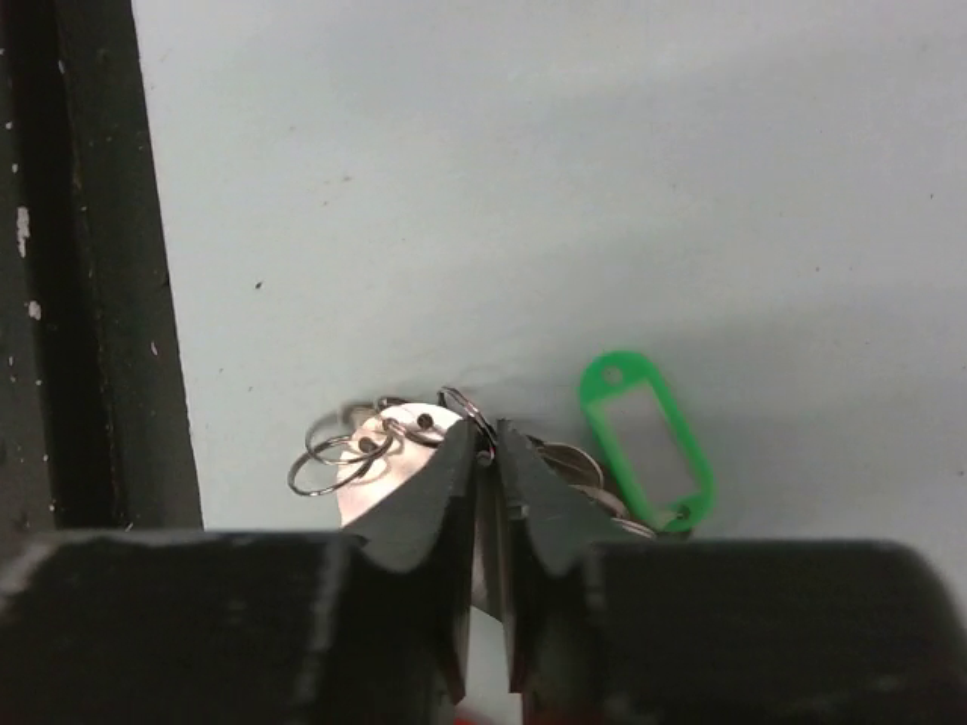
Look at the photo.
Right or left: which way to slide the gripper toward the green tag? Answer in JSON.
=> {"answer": "right"}
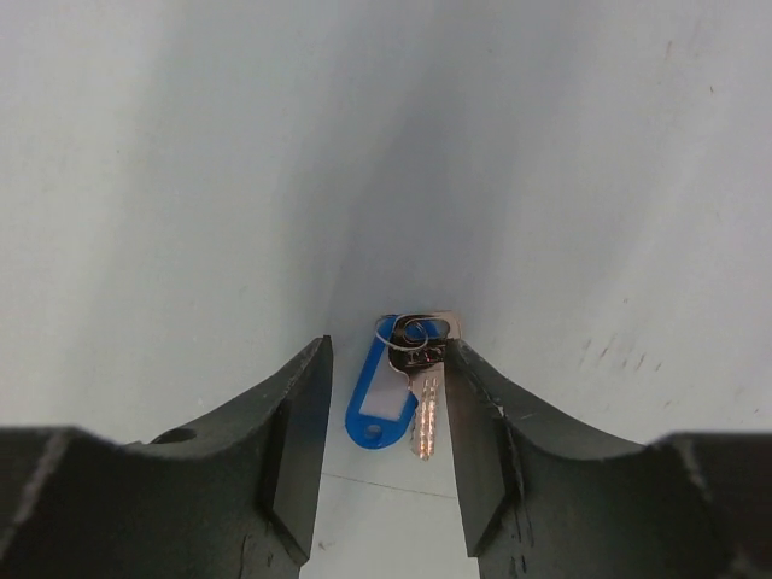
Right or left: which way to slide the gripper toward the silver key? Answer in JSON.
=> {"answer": "right"}
